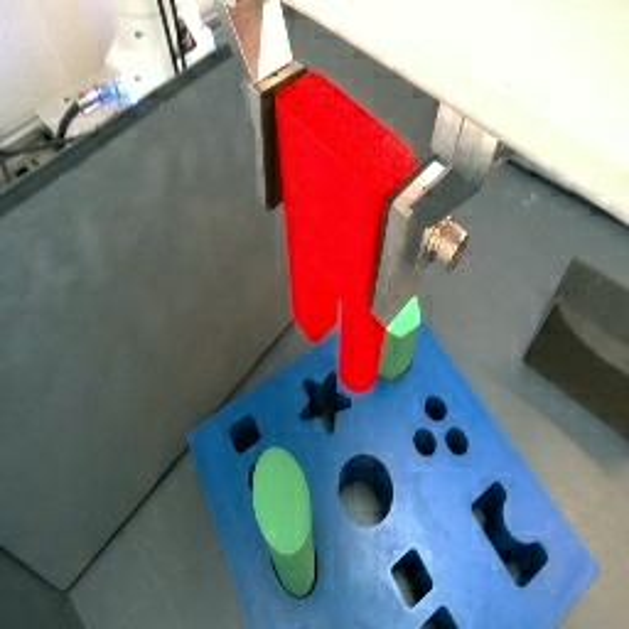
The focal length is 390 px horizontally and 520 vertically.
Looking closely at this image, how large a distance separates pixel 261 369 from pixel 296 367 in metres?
0.069

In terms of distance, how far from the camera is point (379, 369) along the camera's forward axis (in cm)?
34.1

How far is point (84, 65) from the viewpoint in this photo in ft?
2.531

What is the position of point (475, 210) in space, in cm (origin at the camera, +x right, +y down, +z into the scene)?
(22.4, -10.7, 51.1)

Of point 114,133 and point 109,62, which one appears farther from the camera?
point 109,62

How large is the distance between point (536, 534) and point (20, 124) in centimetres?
86.5

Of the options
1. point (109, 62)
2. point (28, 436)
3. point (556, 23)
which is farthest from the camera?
point (109, 62)

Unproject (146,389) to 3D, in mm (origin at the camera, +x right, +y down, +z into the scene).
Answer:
(-145, 49, 345)

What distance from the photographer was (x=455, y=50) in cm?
7.0

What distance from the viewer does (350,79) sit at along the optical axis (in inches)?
18.45

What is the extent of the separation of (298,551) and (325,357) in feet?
0.582

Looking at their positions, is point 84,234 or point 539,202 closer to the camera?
point 84,234

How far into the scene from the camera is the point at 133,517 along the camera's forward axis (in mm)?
344

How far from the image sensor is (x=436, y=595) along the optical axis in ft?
0.870

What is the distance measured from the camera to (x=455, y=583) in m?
0.268

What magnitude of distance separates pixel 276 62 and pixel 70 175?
0.257 m

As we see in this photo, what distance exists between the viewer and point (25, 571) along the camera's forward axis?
0.297m

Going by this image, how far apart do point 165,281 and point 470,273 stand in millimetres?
343

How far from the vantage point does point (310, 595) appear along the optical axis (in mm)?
268

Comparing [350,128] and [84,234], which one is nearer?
[350,128]

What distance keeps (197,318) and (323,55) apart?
27.2cm

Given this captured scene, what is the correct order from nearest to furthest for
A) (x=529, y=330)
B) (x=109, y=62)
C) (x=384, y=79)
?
(x=529, y=330), (x=384, y=79), (x=109, y=62)

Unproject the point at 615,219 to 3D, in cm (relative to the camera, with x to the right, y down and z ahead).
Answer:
(39.9, -9.4, 49.4)
